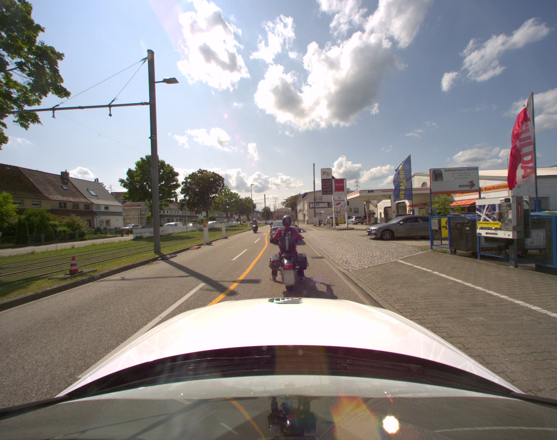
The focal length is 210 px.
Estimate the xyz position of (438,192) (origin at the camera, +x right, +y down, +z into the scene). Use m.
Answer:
(6.16, -1.04, 8.23)

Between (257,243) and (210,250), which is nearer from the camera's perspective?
(210,250)

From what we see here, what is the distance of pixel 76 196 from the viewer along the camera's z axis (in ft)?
115

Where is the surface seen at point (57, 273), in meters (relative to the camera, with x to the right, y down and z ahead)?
(-7.40, 1.79, 6.88)

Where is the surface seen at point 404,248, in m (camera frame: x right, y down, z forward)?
(5.25, 1.26, 8.98)

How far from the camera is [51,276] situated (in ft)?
21.7

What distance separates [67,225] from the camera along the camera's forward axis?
23.6m

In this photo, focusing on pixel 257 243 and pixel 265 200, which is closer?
pixel 257 243

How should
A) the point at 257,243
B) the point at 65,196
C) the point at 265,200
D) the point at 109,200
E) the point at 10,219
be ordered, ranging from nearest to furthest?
1. the point at 257,243
2. the point at 10,219
3. the point at 65,196
4. the point at 109,200
5. the point at 265,200

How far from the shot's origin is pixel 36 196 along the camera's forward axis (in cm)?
2866

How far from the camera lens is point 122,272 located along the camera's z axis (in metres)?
6.99

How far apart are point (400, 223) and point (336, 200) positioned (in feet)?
45.4

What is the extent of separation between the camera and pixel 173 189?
2699 centimetres

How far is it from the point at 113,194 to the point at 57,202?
72.0 feet

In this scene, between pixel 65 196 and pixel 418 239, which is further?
pixel 65 196

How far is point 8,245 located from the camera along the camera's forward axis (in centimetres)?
1950

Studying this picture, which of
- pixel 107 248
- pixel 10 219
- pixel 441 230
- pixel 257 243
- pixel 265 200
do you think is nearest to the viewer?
pixel 441 230

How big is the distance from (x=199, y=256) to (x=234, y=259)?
2.39 metres

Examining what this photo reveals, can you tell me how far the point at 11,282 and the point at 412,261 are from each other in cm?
1188

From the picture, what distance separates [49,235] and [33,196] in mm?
13786

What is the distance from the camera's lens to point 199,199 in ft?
125

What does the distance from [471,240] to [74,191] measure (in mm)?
50776

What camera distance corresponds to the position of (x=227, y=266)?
7.03m
